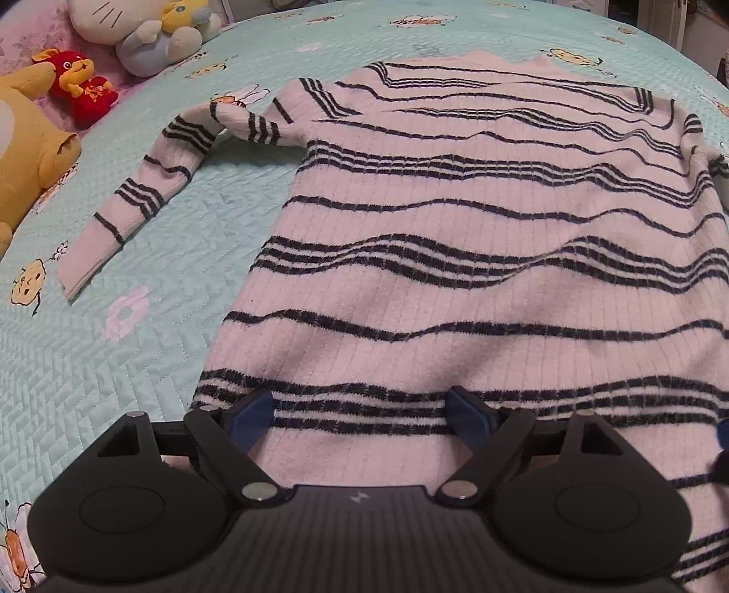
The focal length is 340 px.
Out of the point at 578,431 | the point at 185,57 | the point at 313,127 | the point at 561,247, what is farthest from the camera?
the point at 185,57

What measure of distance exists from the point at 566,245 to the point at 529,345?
59 mm

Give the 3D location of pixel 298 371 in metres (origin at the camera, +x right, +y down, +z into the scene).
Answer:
(-0.027, 0.028, 0.151)

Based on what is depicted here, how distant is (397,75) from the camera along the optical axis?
306 mm

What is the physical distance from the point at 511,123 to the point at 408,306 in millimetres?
191

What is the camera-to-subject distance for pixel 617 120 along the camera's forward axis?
0.704 feet

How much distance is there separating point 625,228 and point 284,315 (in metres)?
0.199

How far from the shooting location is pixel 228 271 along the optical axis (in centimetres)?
20.5

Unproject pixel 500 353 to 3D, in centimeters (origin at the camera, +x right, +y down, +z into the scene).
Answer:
(6.2, 1.9, 13.6)

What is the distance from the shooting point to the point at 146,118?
18.04 inches

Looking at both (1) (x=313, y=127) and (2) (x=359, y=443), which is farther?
(1) (x=313, y=127)

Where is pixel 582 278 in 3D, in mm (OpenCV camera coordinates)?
(112, -15, 140)

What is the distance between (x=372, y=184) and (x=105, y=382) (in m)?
0.223

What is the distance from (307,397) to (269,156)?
0.222m

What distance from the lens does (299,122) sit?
24.6 centimetres

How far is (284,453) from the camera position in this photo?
0.134 m

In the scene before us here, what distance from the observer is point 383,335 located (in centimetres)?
15.4

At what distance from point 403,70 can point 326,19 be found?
23.81 inches

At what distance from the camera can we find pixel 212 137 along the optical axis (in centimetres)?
28.0

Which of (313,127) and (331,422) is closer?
(331,422)

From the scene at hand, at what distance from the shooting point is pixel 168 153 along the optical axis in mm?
268

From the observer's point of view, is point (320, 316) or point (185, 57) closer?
point (320, 316)

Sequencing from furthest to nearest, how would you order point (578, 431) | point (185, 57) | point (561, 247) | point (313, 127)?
1. point (185, 57)
2. point (313, 127)
3. point (561, 247)
4. point (578, 431)
